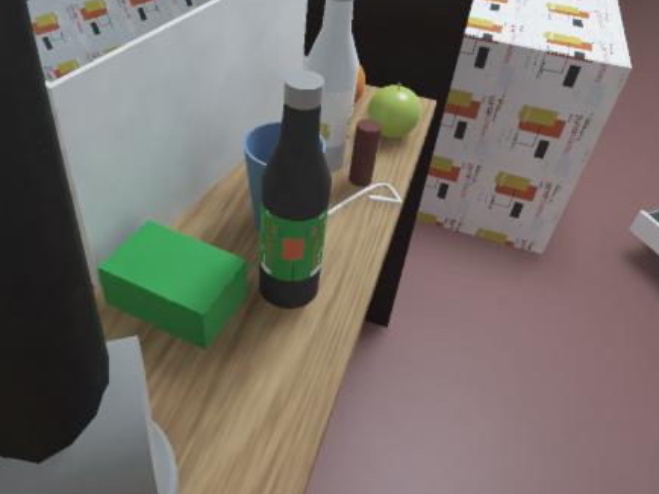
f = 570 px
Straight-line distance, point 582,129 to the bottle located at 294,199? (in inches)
About 52.4 inches.

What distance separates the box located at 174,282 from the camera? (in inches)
Depth: 19.9 inches.

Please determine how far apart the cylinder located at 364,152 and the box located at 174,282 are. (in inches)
Close to 11.0 inches.

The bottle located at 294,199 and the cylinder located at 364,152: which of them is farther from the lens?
The more distant is the cylinder.

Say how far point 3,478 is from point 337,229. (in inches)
I'd say 16.5 inches.

